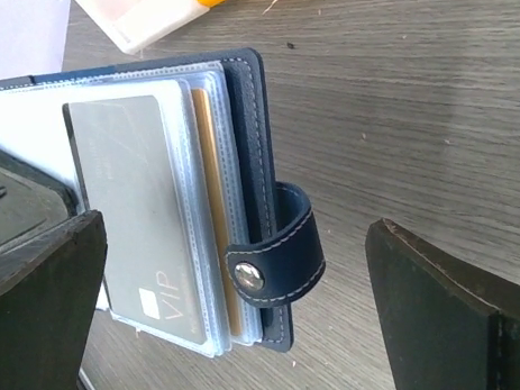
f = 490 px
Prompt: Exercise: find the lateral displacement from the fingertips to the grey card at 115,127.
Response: 0.041 m to the left

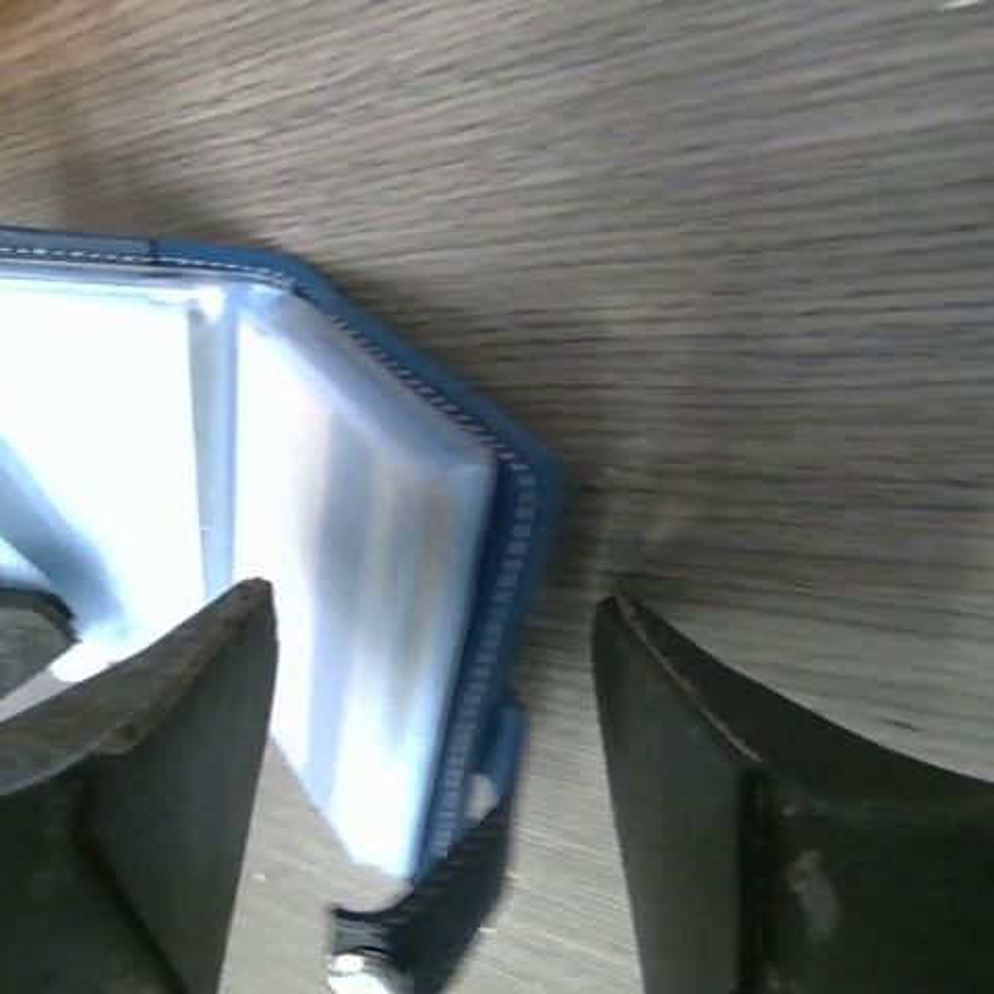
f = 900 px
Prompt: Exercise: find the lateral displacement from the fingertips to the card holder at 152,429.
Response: 0.050 m to the left

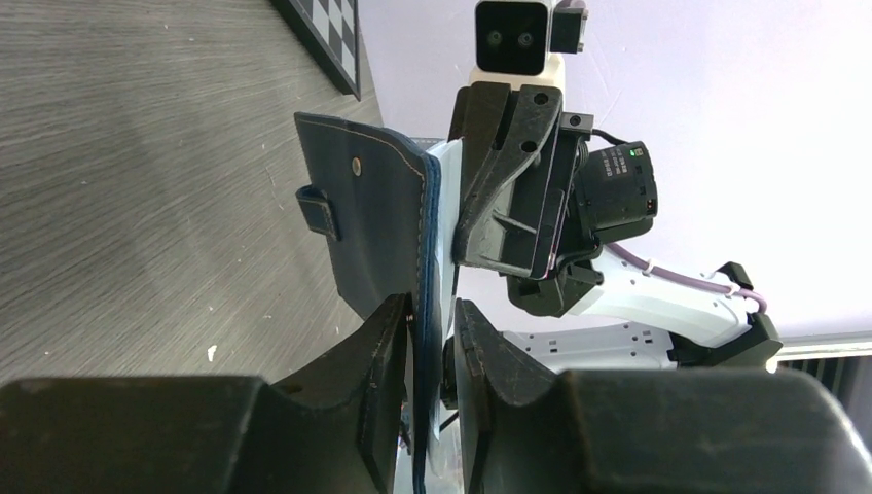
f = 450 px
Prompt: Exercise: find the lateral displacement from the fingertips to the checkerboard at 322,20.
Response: 0.114 m to the left

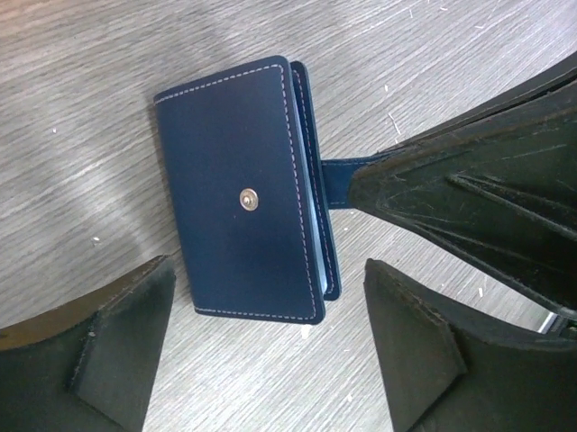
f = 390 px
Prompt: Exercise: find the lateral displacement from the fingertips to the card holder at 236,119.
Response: 0.012 m to the left

